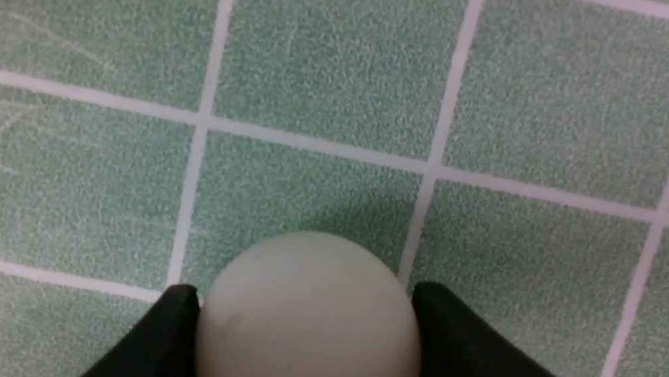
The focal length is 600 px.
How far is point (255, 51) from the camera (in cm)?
12.2
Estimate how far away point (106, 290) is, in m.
0.131
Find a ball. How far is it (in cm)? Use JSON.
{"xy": [307, 328], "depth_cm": 9.4}
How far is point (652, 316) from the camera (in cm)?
12.8
